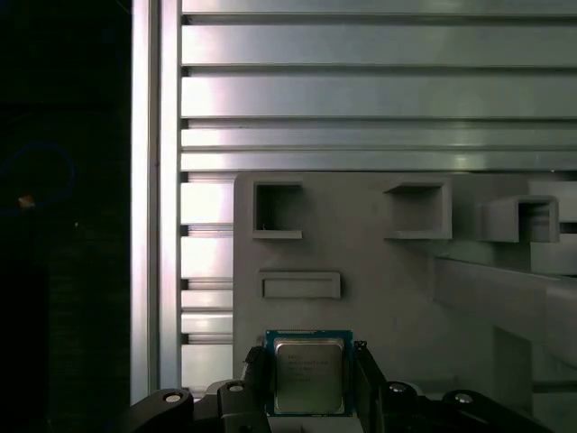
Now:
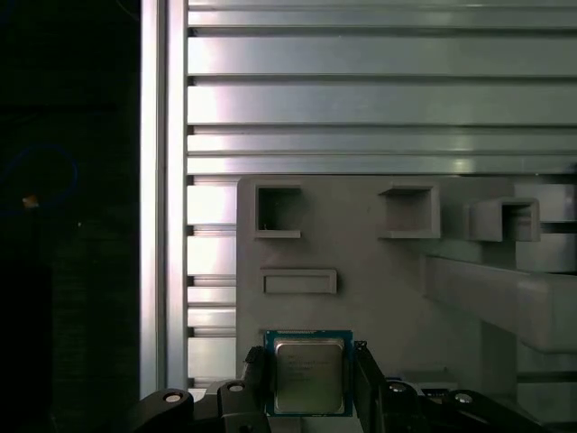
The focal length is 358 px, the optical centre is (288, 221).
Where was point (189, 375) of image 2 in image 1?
[183, 384]
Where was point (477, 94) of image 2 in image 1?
[489, 85]
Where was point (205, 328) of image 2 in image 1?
[200, 335]
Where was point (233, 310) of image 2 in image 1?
[229, 315]
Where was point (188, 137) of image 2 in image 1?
[182, 131]
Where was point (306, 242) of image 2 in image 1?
[308, 242]
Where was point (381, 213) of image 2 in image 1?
[388, 212]
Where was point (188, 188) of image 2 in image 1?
[182, 185]
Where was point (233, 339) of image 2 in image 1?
[229, 346]
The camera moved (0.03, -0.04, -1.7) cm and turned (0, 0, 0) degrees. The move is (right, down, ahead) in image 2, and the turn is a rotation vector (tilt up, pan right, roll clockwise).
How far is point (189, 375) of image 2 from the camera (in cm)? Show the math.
In image 1: (183, 384)
Lens distortion: small
Corrected for the turn = (183, 384) rotated by (0, 0, 0) degrees = (183, 384)
Shift in y = 384 - 375 = 9 px, too small to triangulate
Depth by eye: about 27.9 cm
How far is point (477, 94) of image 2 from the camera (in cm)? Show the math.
In image 1: (489, 85)
Lens distortion: small
Corrected for the turn = (489, 85) rotated by (0, 0, 0) degrees = (489, 85)
Shift in x = 489 - 477 = 12 px
Pixels from centre = 489 - 288 = 201 px
Depth = (focal length * move right - pixels from centre * move ahead) / shift = (358 * 0.03 - 201 * (-1.7)) / 12 = (10.74 - (-341.7)) / 12 = 352.44 / 12 = 29.4 cm
